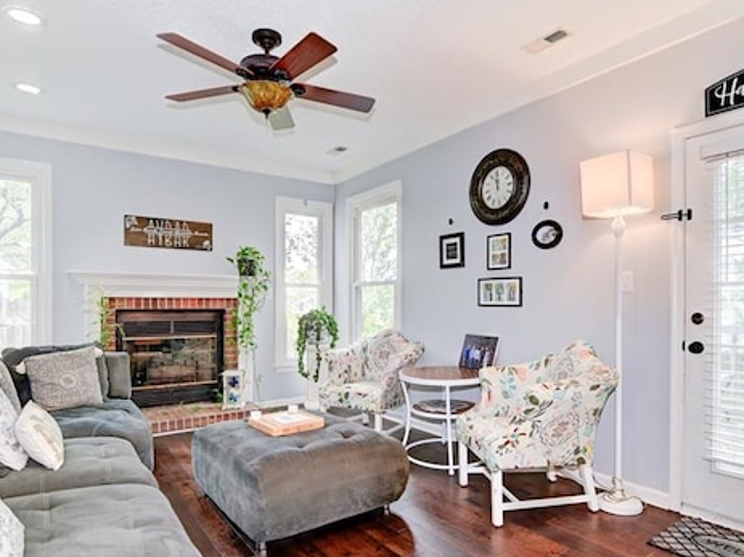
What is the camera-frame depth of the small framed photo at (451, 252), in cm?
454.3
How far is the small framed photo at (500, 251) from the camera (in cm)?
409.8
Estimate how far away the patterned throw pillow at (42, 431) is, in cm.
237.9
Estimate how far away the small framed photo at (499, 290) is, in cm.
408.2
